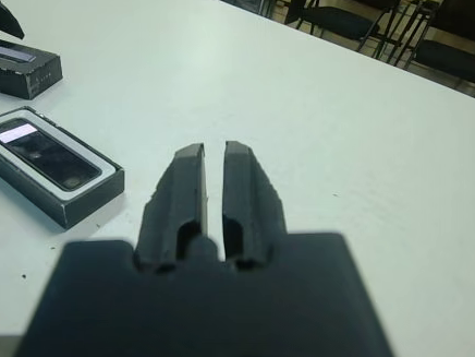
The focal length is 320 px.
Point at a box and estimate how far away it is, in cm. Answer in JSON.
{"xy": [67, 205], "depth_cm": 19.1}
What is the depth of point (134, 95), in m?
0.340
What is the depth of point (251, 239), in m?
0.075
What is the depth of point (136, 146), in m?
0.277
